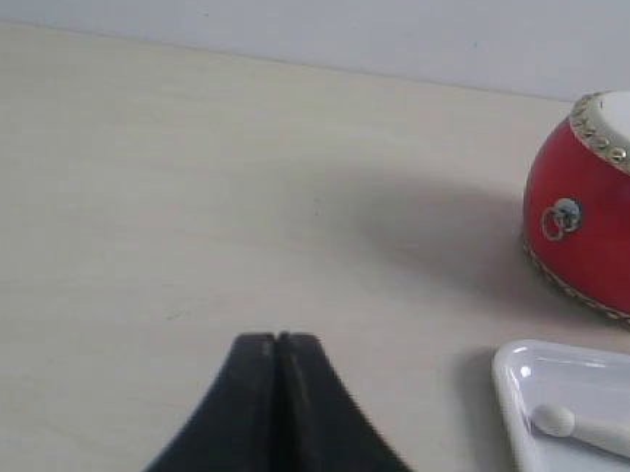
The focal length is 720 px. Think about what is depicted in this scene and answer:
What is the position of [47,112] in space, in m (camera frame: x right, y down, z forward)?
(-0.203, -0.093, 0.532)

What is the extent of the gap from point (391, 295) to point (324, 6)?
354 millimetres

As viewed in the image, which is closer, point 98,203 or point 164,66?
point 98,203

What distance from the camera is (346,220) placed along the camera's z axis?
1.610 feet

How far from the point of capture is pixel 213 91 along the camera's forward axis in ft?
2.031

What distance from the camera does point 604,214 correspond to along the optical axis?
16.64 inches

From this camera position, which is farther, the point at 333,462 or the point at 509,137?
the point at 509,137

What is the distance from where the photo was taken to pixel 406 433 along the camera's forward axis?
1.155 ft

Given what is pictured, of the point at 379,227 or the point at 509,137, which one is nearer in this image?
the point at 379,227

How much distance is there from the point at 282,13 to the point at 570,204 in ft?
1.189

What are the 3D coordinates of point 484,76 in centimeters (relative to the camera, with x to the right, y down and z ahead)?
(17.3, -16.3, 73.7)

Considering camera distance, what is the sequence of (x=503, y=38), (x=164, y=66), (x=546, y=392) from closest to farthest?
1. (x=546, y=392)
2. (x=164, y=66)
3. (x=503, y=38)

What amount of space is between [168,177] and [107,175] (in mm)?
41

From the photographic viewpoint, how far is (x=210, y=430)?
0.086 metres

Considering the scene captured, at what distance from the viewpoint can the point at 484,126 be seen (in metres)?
0.664

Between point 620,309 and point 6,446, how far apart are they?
0.348 metres

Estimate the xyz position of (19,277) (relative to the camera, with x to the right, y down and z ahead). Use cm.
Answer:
(-16.1, 2.3, 38.6)

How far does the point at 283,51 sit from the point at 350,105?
0.351ft

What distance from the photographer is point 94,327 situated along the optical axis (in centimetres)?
36.8

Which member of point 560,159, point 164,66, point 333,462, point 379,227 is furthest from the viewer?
point 164,66

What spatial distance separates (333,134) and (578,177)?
0.717ft

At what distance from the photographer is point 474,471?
343mm

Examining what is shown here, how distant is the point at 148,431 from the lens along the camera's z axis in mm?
325
